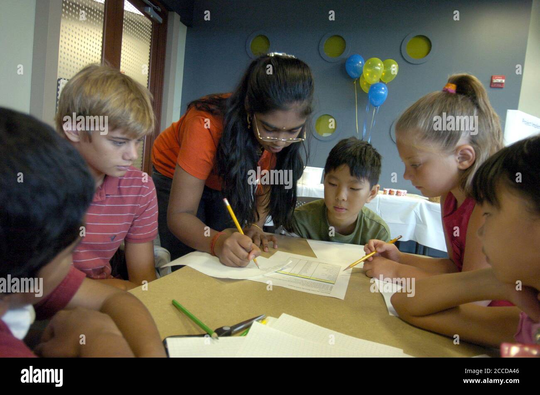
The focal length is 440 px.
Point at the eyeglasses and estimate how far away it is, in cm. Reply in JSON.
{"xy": [277, 138], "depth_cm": 116.1}
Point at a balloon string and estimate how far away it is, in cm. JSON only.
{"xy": [356, 106], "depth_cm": 363.9}
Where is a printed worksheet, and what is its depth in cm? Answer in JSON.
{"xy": [309, 276], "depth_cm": 98.6}
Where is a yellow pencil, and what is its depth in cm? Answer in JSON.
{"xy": [236, 222], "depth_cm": 106.6}
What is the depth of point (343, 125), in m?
3.681
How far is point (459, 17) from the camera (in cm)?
338.2
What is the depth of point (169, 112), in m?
3.911
